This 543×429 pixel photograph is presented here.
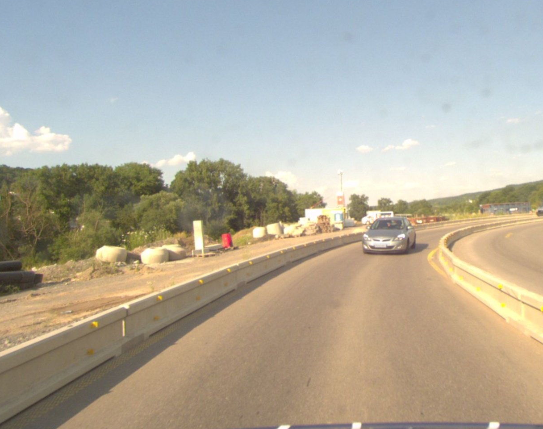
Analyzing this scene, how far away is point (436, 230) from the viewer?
31.6 meters

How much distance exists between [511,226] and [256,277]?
30.5 m

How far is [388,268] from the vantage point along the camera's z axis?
1211cm

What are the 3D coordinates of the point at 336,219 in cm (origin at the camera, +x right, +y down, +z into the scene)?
(888, 63, 5156)

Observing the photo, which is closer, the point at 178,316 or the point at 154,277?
the point at 178,316

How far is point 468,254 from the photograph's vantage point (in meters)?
14.9

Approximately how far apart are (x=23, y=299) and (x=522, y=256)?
1651cm

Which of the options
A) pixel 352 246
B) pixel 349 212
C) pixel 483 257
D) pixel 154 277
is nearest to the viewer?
pixel 483 257

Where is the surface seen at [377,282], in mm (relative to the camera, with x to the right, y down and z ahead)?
(2687, 1672, 9669)

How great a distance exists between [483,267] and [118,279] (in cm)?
1313

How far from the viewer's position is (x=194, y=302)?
717 centimetres

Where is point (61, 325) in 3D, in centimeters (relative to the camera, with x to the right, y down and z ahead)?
(-421, 234, 970)

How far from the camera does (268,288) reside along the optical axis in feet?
31.7

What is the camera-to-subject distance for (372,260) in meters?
14.3

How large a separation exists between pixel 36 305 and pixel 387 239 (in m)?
11.2

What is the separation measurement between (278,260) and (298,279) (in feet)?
5.46

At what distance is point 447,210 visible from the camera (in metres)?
40.0

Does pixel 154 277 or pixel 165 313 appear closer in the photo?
pixel 165 313

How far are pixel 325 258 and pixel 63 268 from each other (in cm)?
1088

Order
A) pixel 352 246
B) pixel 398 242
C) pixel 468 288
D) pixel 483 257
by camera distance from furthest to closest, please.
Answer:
pixel 352 246 > pixel 398 242 > pixel 483 257 > pixel 468 288

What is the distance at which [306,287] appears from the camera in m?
9.41

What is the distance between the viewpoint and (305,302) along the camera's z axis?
25.8 ft

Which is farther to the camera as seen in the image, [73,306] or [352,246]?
[352,246]
